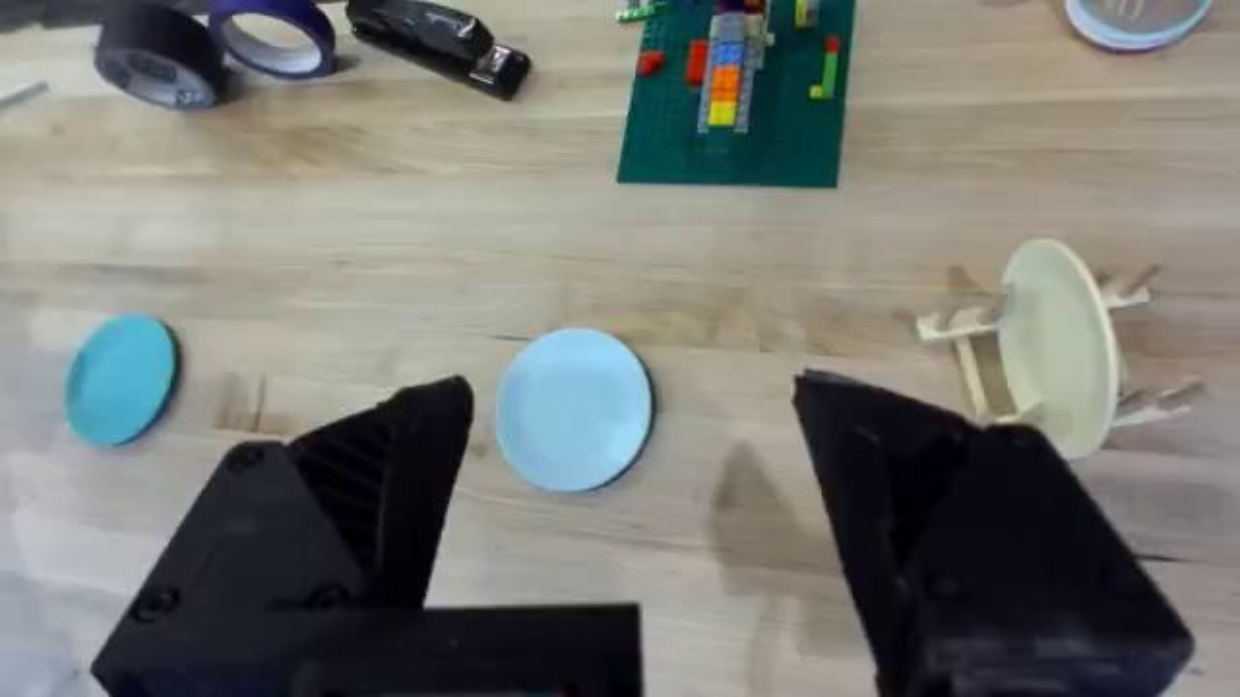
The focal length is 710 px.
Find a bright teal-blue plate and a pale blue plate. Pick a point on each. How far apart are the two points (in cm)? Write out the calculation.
Bright teal-blue plate: at (119, 378), depth ≈ 61.2 cm
Pale blue plate: at (574, 405), depth ≈ 49.3 cm
Gap across the image ≈ 40.3 cm
Depth gap = 61.2 - 49.3 = 11.9 cm
Straight-line distance = √(gap across the image² + depth gap²) = √(40.3² + 11.9²) = 42.0 cm
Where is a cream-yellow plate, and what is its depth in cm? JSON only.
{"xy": [1064, 347], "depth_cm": 35.8}
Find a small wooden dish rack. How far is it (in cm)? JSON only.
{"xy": [979, 339], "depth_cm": 43.6}
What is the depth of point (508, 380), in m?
0.51
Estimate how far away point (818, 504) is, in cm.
43.9
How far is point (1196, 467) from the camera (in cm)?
39.3
